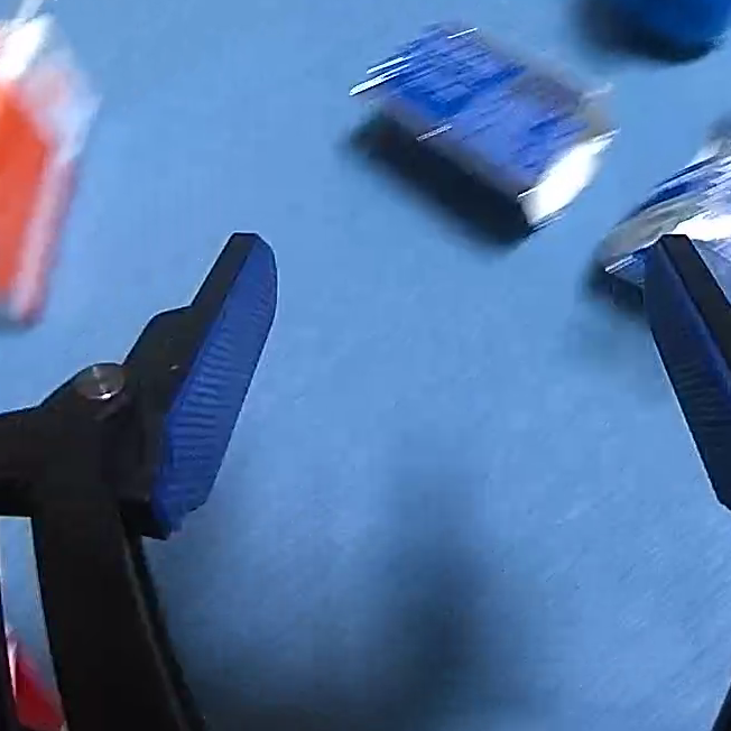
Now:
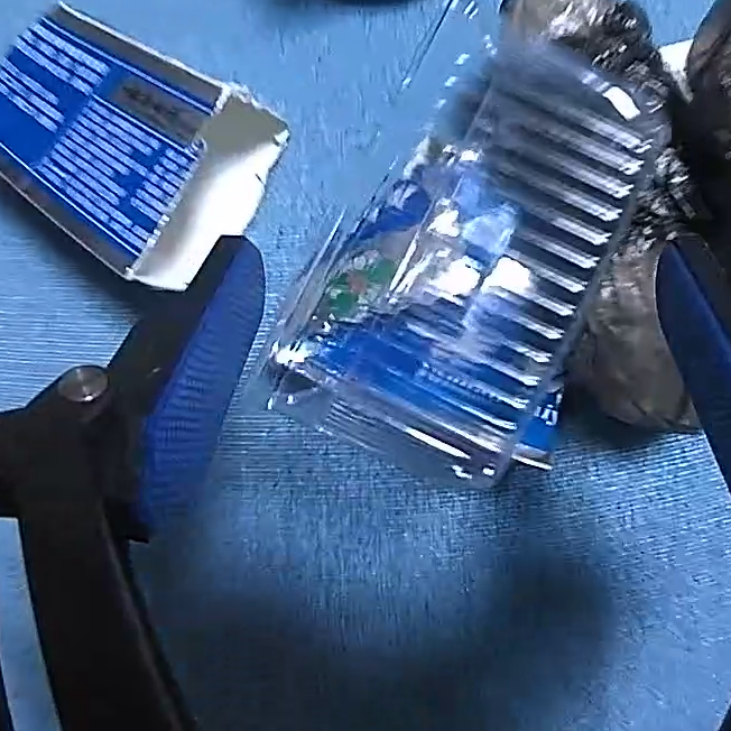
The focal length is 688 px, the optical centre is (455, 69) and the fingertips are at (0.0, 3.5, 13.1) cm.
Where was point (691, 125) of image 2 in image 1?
out of view
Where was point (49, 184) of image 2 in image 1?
[455, 136]
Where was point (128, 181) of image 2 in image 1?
[519, 140]
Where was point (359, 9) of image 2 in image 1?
[648, 62]
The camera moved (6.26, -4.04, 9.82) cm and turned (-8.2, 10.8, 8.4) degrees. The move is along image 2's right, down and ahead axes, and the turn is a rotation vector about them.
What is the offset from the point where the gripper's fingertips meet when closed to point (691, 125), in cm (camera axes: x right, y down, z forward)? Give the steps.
Same point in image 1: out of view, so can't triangulate
Depth by eye ≈ 14.2 cm
Right of the camera ≈ 5.1 cm
Down from the camera ≈ 1.2 cm
Offset = (right, down, depth) − fingertips = (5.1, 1.2, 14.2) − (0.0, 3.5, 13.1) = (5.1, -2.3, 1.1) cm
Between the fingers? no
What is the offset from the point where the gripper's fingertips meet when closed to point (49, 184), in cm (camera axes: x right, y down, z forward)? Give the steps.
Same point in image 1: (455, 136)
Lens distortion: too large to triangulate
Depth by eye ≈ 16.1 cm
Right of the camera ≈ -11.0 cm
Down from the camera ≈ 3.1 cm
Offset = (right, down, depth) − fingertips = (-11.0, 3.1, 16.1) − (0.0, 3.5, 13.1) = (-11.0, -0.4, 3.0) cm
Between the fingers? no
